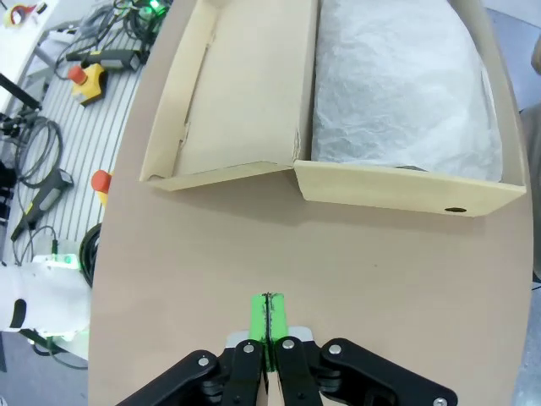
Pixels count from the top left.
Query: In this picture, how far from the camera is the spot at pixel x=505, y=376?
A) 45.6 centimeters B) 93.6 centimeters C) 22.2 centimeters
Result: C
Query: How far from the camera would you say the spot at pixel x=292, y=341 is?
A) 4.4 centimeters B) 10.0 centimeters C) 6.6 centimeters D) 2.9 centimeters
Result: B
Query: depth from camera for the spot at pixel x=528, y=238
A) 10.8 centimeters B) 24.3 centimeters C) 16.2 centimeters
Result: B
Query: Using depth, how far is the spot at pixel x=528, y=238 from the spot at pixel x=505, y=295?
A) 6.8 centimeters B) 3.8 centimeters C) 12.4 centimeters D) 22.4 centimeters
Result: A
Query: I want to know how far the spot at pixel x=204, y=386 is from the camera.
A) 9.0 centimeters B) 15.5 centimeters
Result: A
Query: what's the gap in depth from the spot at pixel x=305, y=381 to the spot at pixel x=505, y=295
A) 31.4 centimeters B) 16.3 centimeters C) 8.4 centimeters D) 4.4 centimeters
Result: B
